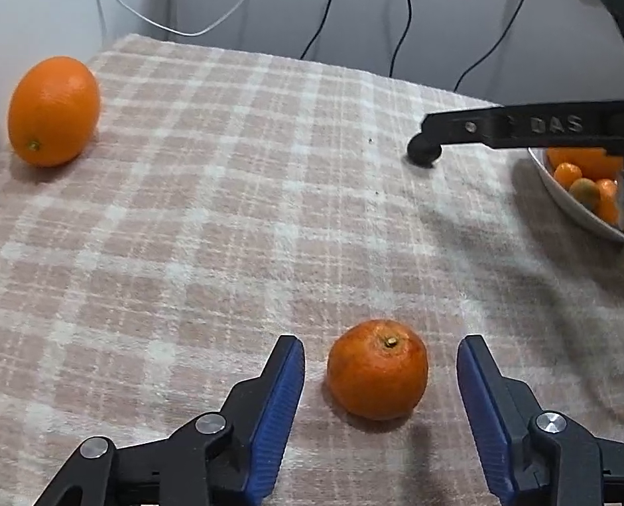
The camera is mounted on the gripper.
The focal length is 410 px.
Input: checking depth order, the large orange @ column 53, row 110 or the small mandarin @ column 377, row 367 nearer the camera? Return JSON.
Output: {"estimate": "small mandarin"}
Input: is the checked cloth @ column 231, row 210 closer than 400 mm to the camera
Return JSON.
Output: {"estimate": true}
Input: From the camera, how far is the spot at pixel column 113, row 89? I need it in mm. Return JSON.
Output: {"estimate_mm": 285}
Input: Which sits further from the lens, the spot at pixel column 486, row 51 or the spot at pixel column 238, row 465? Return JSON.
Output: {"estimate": "spot at pixel column 486, row 51"}
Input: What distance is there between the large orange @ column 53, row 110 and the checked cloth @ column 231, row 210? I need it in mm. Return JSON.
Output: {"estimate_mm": 125}
